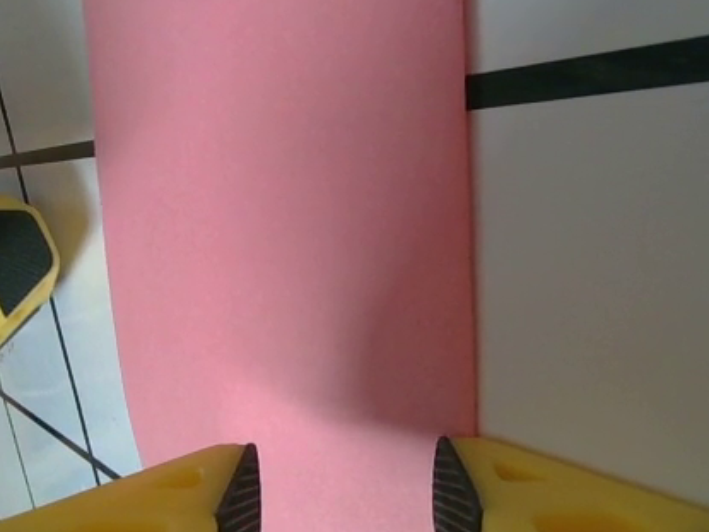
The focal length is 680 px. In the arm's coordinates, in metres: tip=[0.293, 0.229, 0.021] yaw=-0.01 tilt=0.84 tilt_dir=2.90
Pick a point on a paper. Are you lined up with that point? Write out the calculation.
Paper: pixel (284, 117)
Spot straight below the gripper: (401, 444)
Error right in the picture ≈ -0.022 m
Error up in the picture ≈ 0.047 m
Picture right, in the arm's axes = (cos(yaw), sin(yaw)) = (cos(-0.01), sin(-0.01)) = (1.000, -0.010)
Picture up, in the arm's axes = (-sin(yaw), cos(yaw)) = (0.010, 1.000)
Move = error right × picture right + error up × picture up = -0.022 × (1.000, -0.010) + 0.047 × (0.010, 1.000) = (-0.022, 0.047) m
New position = tip + move = (0.293, 0.229) + (-0.022, 0.047) = (0.271, 0.276) m
Distance to move = √((-0.022)² + 0.047²) = 0.052 m
Lined up (within 0.02 m)? 0.052 ≥ 0.02, so no
